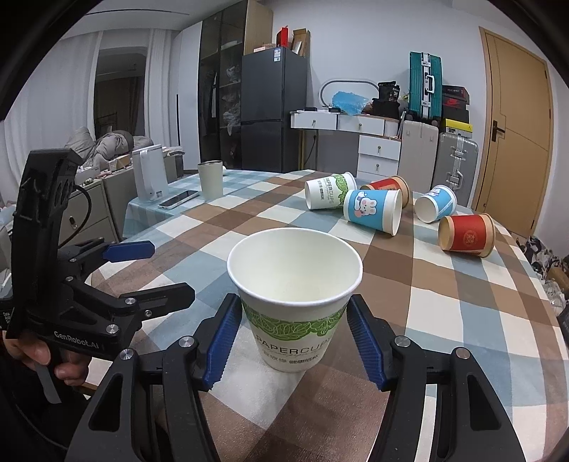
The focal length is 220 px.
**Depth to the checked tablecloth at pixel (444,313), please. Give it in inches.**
roughly 7.1 in

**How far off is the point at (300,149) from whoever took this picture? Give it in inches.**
roughly 86.0 in

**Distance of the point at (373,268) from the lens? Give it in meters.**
roughly 0.248 m

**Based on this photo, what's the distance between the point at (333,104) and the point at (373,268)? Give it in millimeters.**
roughly 1839 mm

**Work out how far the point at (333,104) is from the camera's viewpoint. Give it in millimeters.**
roughly 1580 mm

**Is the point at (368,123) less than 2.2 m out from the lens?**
yes

